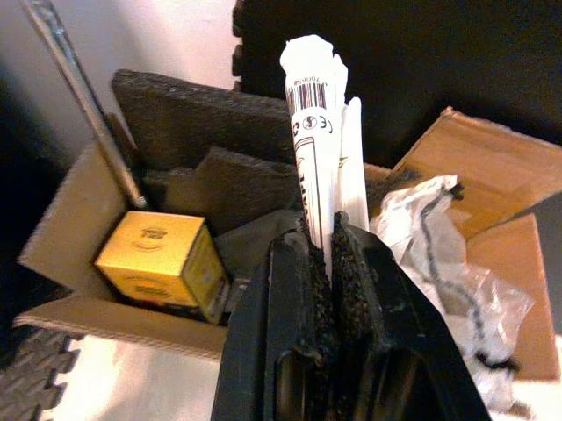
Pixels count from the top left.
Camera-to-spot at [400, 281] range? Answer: approximately 7.0 centimetres
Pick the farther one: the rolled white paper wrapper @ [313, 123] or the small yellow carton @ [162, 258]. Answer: the small yellow carton
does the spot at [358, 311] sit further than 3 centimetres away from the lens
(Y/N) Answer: Y
